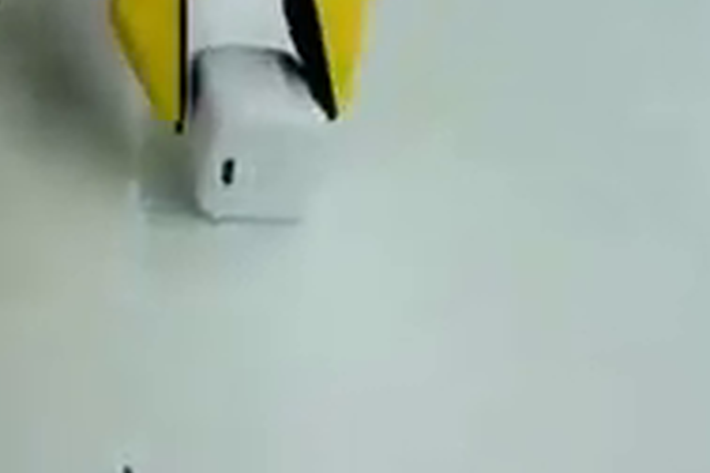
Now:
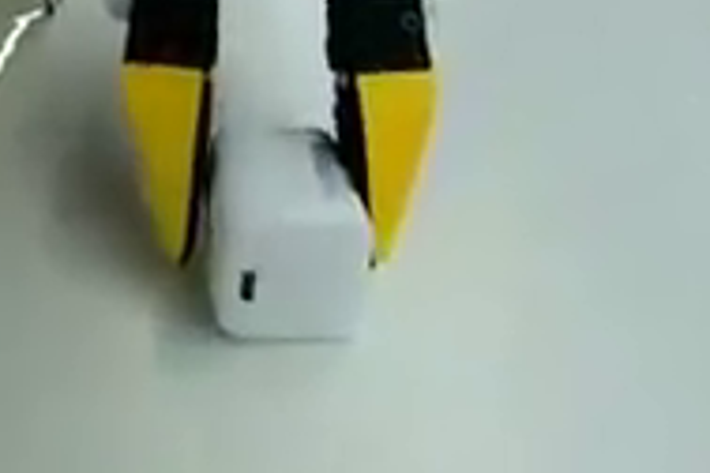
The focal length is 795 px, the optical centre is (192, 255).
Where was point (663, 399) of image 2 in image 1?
[578, 307]
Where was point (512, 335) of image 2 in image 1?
[444, 244]
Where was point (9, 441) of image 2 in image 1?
out of view
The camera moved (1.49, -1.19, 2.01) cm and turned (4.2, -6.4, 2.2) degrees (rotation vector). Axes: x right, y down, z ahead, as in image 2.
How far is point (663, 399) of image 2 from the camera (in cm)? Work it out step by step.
Match in image 1: (578, 307)
Lens distortion: too large to triangulate
Depth by eye ≈ 17.6 cm
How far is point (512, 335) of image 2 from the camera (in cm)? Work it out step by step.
Match in image 1: (444, 244)
Lens distortion: too large to triangulate
Depth by eye ≈ 19.8 cm
